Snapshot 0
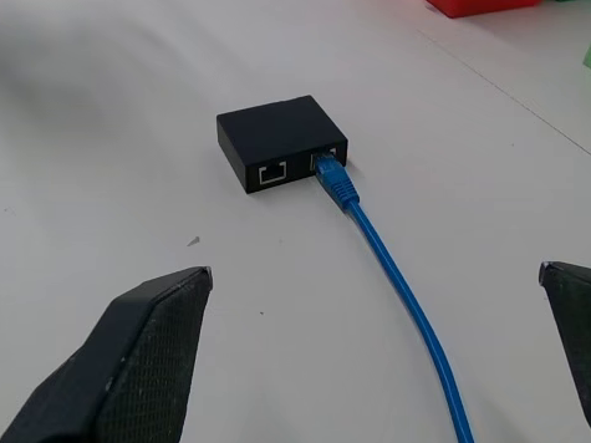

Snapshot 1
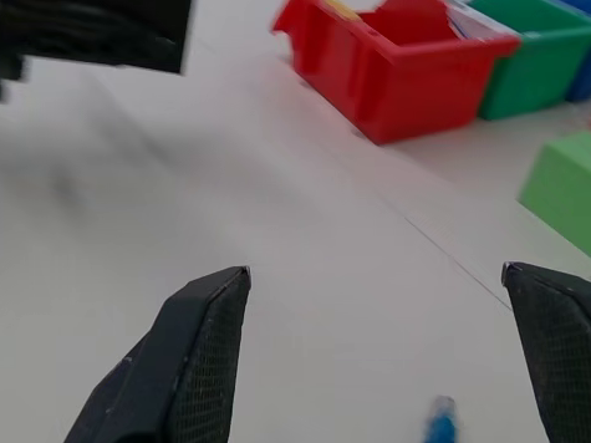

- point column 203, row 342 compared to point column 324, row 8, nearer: Point column 203, row 342
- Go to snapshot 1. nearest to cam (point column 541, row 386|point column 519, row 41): Point column 541, row 386
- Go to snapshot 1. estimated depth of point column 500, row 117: 47 cm
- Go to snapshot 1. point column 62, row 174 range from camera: 32 cm
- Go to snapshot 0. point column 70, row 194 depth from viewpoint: 23 cm
